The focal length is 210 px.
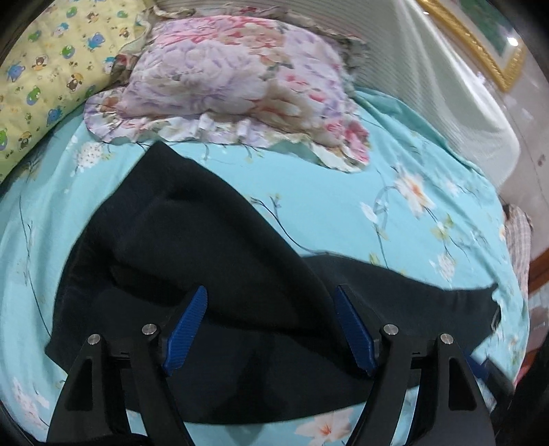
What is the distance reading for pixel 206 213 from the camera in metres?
0.147

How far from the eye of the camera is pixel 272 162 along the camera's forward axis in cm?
27.0

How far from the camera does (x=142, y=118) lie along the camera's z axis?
0.238 metres

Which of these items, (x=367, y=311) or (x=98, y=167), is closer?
(x=367, y=311)

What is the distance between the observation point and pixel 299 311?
0.154 meters

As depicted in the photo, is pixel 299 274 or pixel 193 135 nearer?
pixel 299 274

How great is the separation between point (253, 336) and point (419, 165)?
17.75 inches

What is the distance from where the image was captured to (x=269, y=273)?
150 mm

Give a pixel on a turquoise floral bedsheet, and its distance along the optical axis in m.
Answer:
(309, 206), 0.256 m

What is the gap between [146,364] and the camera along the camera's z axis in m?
0.050

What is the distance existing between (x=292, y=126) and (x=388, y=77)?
0.293 m

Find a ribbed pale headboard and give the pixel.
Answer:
(429, 79)

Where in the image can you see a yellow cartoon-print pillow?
(45, 75)

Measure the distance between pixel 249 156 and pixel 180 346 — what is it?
24.2 cm

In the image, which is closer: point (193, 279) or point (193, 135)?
point (193, 279)

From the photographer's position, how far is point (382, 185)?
0.320 meters

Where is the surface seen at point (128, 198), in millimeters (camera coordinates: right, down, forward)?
(-105, -24, 131)

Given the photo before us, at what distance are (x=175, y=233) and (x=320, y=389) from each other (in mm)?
176

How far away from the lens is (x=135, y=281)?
0.479 ft

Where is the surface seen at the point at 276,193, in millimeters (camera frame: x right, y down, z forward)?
(8, -44, 252)
